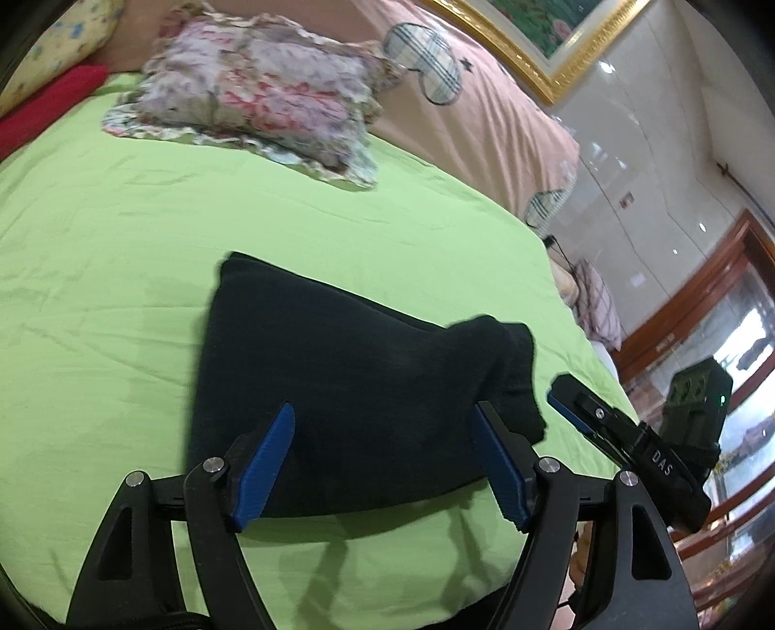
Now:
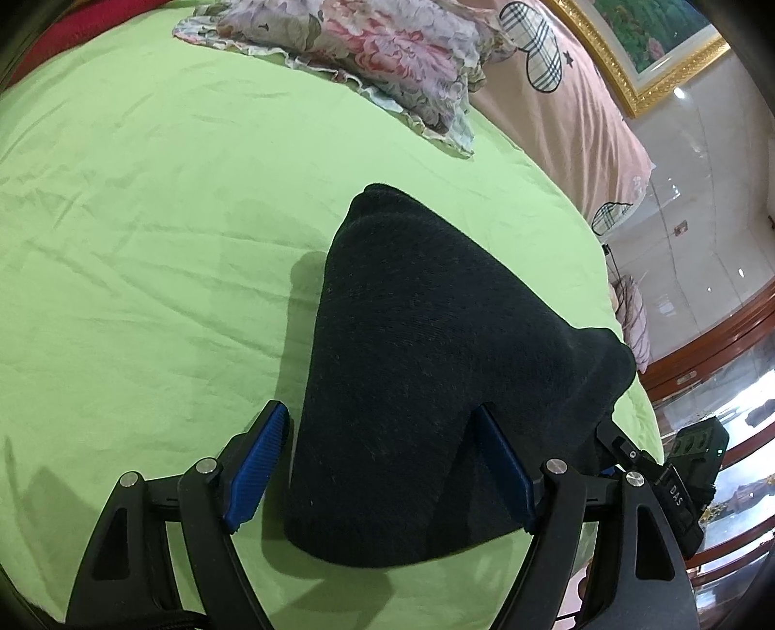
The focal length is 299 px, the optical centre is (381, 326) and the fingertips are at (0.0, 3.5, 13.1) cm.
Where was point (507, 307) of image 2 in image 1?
[348, 327]
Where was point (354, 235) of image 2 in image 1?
[215, 296]
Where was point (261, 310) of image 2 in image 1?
[174, 355]
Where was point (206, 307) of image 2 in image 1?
[135, 356]
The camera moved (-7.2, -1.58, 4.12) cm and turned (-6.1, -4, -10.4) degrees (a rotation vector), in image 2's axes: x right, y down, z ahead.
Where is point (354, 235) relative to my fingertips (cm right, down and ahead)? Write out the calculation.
Same point in image 1: (215, 296)
Lens distortion: too large to triangulate
Depth ≈ 12.5 cm
Right of the camera = (x - centre x) × depth / focal length = (354 - 381) × 12.5 / 299 = -1.1 cm
Down from the camera = (y - centre y) × depth / focal length = (235 - 326) × 12.5 / 299 = -3.8 cm
Offset = (right, down, depth) - fingertips = (-1.1, -3.8, 12.5) - (0.0, 3.5, 13.1) = (-1.1, -7.3, -0.6) cm
Would closing now pinch that exact spot? no
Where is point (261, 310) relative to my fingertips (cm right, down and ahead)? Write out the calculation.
Same point in image 1: (174, 355)
Lens distortion: too large to triangulate
Depth ≈ 13.6 cm
Right of the camera ≈ -5.8 cm
Down from the camera ≈ -0.7 cm
Offset = (right, down, depth) - fingertips = (-5.8, -0.7, 13.6) - (0.0, 3.5, 13.1) = (-5.8, -4.2, 0.5) cm
Would closing now pinch that exact spot? no
